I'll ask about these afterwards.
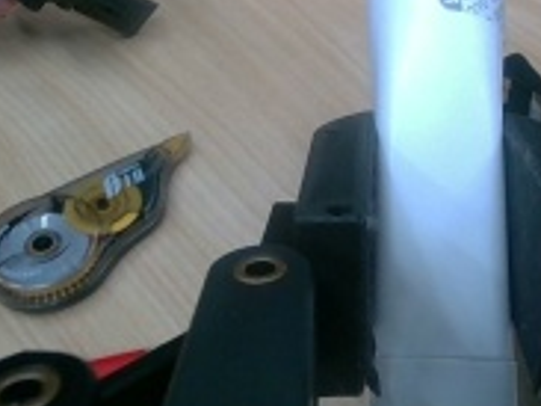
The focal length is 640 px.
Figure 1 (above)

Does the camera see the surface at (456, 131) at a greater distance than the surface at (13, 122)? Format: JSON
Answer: {"value": false}
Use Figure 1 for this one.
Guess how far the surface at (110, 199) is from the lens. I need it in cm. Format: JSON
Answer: {"value_cm": 28.4}
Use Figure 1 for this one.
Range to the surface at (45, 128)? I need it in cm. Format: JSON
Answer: {"value_cm": 33.0}
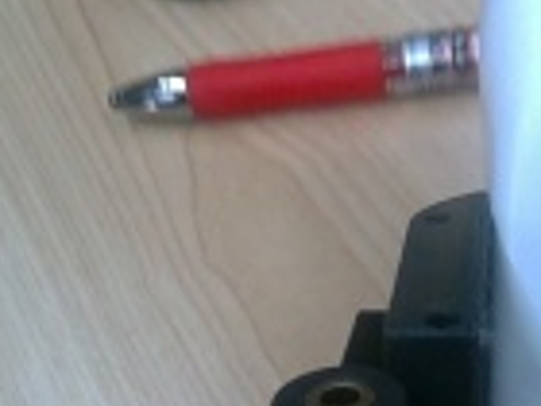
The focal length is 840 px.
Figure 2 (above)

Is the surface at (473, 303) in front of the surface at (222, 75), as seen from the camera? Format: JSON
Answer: {"value": true}
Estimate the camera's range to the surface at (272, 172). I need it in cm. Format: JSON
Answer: {"value_cm": 16.9}
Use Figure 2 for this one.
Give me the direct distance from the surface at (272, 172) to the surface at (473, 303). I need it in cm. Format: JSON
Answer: {"value_cm": 9.4}
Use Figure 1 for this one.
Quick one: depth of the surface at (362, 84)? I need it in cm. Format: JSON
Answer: {"value_cm": 34.5}
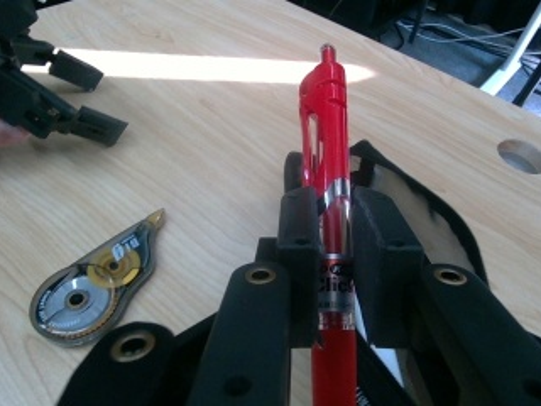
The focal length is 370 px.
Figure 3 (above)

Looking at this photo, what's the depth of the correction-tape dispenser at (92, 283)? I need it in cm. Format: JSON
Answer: {"value_cm": 23.0}
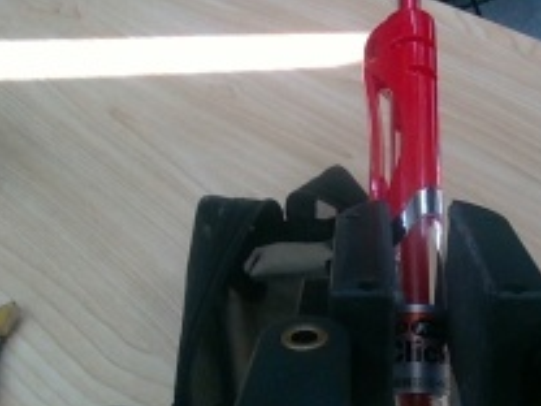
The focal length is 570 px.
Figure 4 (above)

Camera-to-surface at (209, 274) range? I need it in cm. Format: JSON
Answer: {"value_cm": 18.8}
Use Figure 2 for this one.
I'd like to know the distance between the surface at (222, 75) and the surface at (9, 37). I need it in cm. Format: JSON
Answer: {"value_cm": 5.7}
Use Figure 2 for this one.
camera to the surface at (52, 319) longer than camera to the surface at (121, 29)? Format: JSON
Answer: {"value": false}
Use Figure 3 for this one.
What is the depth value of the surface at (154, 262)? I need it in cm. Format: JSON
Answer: {"value_cm": 25.6}
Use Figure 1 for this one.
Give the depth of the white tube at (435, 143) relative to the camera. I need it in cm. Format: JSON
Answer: {"value_cm": 9.4}
